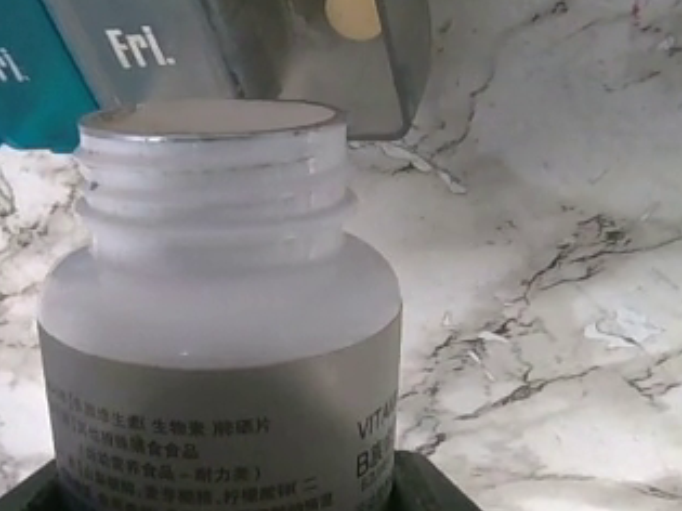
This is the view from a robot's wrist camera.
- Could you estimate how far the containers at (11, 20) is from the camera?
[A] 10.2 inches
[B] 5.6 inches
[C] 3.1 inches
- [B]
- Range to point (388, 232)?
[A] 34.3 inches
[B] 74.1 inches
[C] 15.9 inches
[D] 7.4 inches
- [D]
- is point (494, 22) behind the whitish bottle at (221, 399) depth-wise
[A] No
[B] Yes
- [B]
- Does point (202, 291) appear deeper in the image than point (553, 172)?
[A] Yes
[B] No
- [B]
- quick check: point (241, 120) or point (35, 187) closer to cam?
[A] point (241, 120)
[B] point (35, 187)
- [A]
